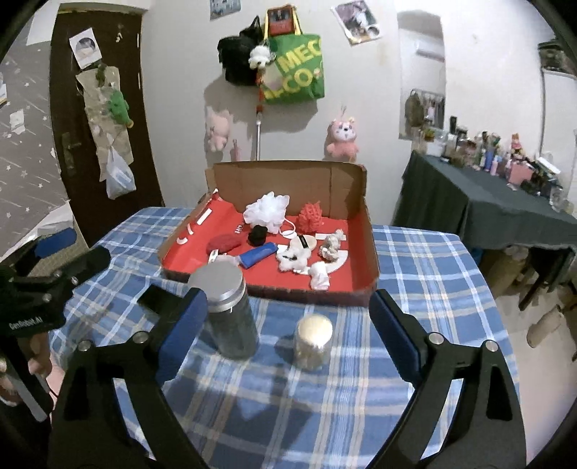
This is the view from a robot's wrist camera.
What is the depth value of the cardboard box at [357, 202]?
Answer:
about 49.3 cm
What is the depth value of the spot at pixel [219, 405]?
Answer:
about 19.2 cm
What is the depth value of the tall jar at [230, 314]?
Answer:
about 19.8 cm
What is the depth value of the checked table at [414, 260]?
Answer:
about 38.9 cm
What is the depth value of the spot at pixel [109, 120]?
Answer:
about 94.9 cm
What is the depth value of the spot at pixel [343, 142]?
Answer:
about 111.5 cm
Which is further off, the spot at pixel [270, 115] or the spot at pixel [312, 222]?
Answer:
the spot at pixel [270, 115]
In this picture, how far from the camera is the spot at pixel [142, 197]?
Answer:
about 144.1 cm
